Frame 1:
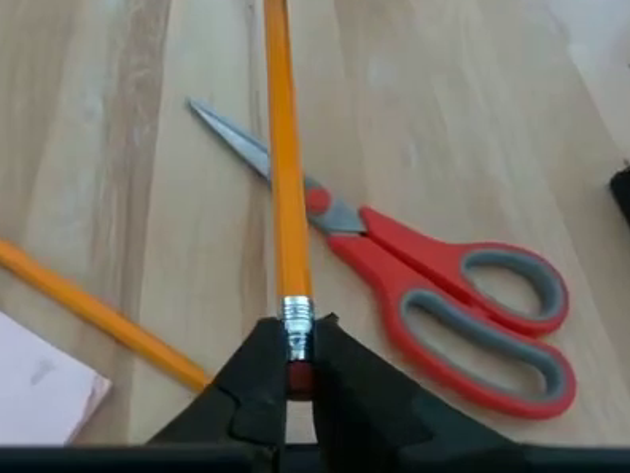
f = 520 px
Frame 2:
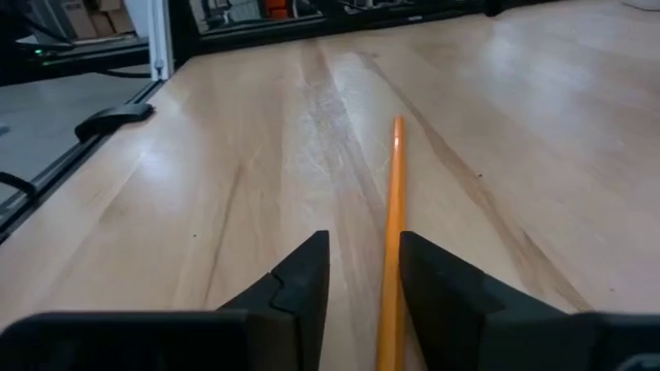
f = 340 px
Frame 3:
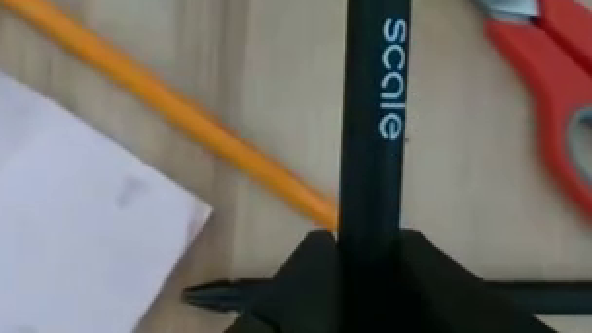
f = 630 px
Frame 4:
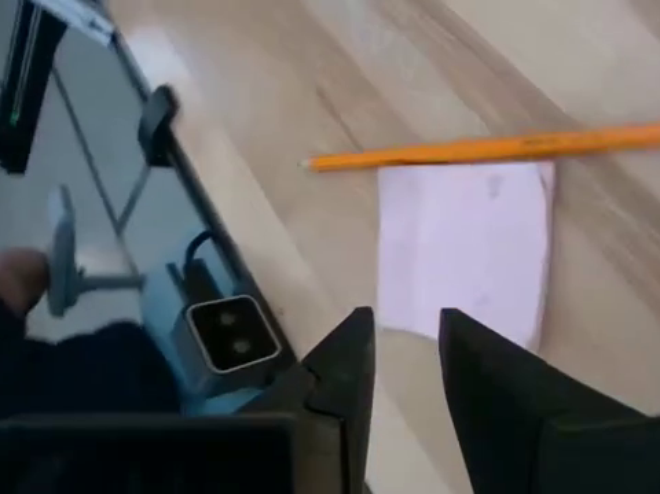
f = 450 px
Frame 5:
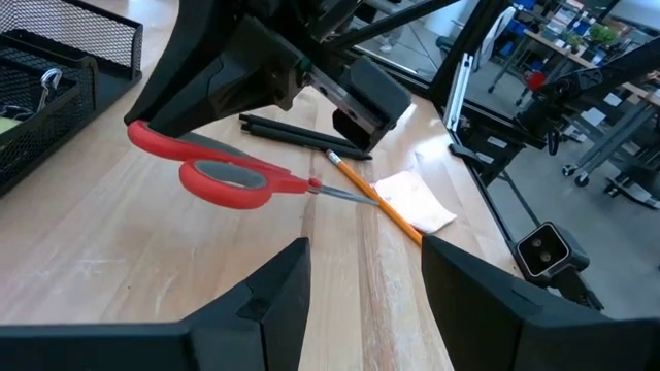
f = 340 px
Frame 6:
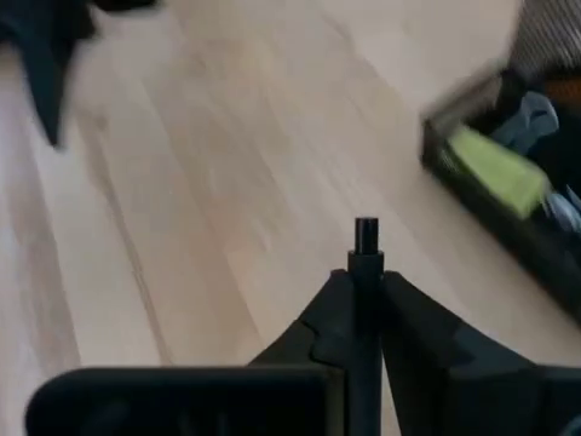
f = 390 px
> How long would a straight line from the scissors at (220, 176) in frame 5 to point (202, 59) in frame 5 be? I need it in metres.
The scissors at (220, 176) in frame 5 and point (202, 59) in frame 5 are 0.057 meters apart.
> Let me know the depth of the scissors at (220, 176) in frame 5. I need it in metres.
The camera sees the scissors at (220, 176) in frame 5 at a depth of 0.137 meters.
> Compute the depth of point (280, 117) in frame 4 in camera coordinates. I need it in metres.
The range from the camera to point (280, 117) in frame 4 is 0.258 meters.
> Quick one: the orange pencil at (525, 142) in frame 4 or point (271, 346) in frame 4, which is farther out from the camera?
Of point (271, 346) in frame 4 and the orange pencil at (525, 142) in frame 4, the camera is farther from point (271, 346) in frame 4.
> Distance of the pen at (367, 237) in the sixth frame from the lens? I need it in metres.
The depth of the pen at (367, 237) in the sixth frame is 0.106 meters.
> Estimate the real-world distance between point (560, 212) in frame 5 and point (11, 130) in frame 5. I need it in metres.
The distance from point (560, 212) in frame 5 to point (11, 130) in frame 5 is 3.230 meters.
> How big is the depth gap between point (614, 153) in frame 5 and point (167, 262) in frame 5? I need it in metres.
The depth of point (614, 153) in frame 5 exceeds that of point (167, 262) in frame 5 by 3.241 meters.
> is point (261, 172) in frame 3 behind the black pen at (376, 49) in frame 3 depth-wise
yep
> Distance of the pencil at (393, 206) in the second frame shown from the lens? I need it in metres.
The depth of the pencil at (393, 206) in the second frame shown is 0.136 meters.
